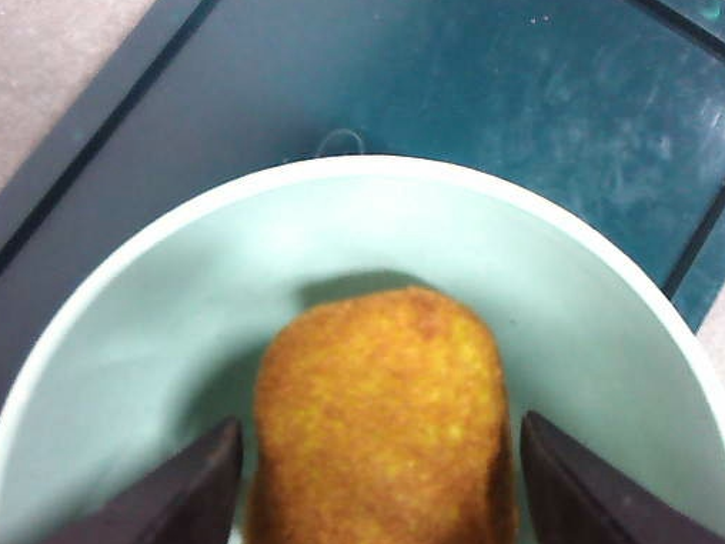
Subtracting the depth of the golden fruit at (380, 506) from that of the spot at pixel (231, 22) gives 0.07m.
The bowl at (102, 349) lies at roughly 0.12m from the camera.
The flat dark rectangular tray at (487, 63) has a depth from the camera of 0.18m.
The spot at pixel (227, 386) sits 0.15m from the camera.
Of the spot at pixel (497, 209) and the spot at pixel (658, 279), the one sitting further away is the spot at pixel (658, 279).
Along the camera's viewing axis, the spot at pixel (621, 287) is 0.11m out.
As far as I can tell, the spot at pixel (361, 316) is 0.13m from the camera.
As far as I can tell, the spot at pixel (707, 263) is 0.17m from the camera.
